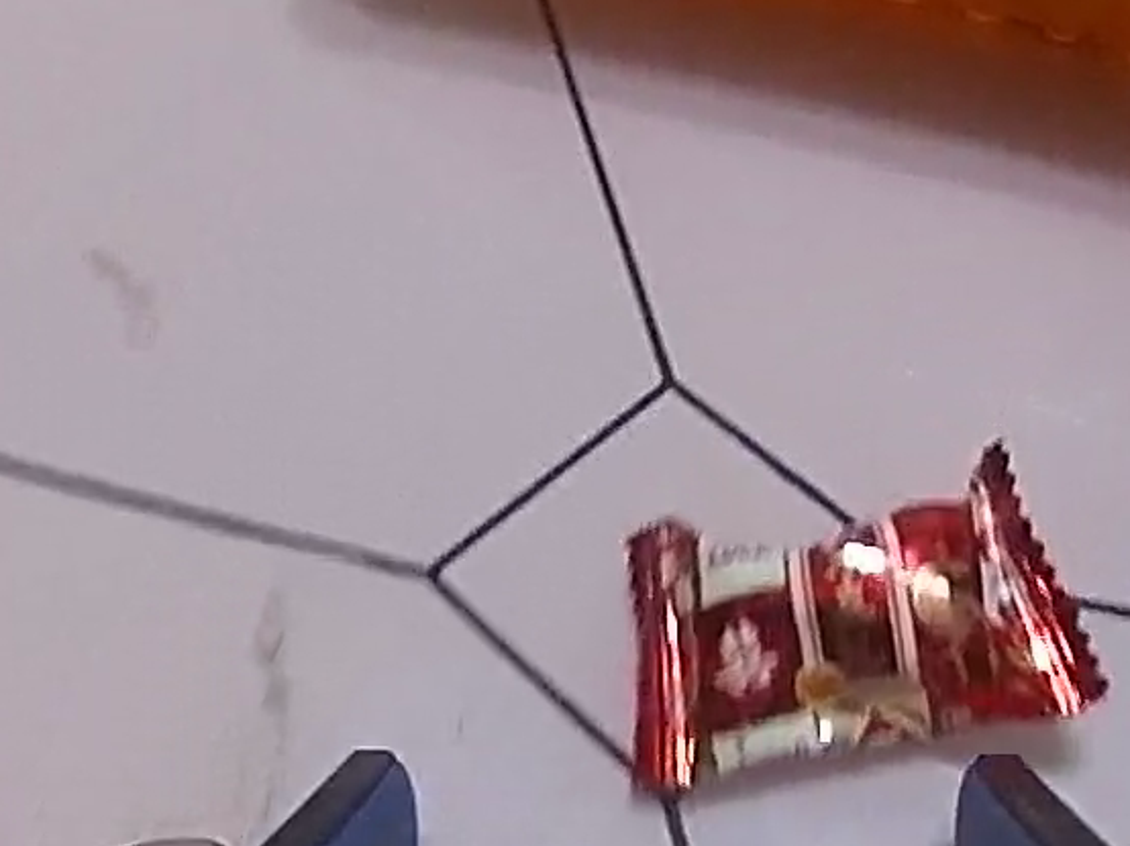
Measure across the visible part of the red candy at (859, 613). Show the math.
True size ≈ 5.1 cm
Edge pixels: (638, 655), (1055, 576)
Size in the image = √((1055 - 638)² + (655 - 576)²) = 424 px
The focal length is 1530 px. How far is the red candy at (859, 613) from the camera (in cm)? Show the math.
Distance = focal length · true size / size in the image = 1530 · 5.1 / 424 = 18.4 cm
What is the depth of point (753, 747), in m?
0.17
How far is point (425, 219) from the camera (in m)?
0.24
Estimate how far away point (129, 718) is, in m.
0.18
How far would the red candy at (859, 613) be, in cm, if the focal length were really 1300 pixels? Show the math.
Distance = focal length · true size / size in the image = 1300 · 5.1 / 424 = 15.6 cm
